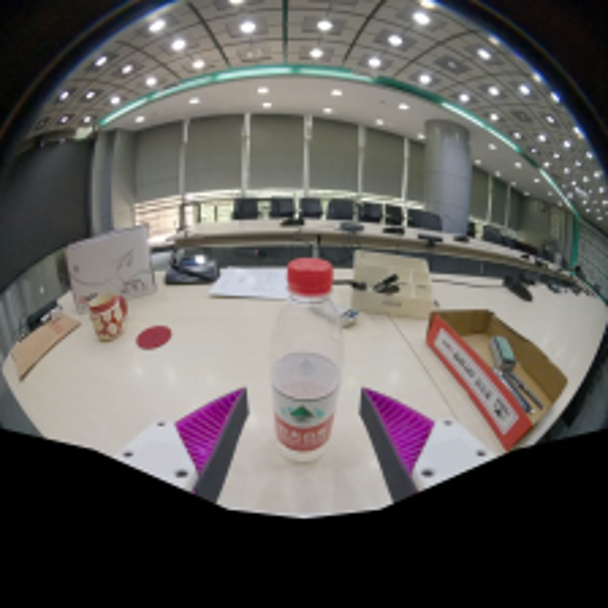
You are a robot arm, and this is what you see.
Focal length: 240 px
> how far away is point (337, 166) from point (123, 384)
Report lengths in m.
5.66
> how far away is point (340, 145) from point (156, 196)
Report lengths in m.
4.32
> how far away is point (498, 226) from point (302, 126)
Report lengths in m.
7.46
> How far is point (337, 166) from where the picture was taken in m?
4.80
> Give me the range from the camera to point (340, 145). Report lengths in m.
4.58
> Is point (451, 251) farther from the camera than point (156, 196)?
No
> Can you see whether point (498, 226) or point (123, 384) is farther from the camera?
point (498, 226)
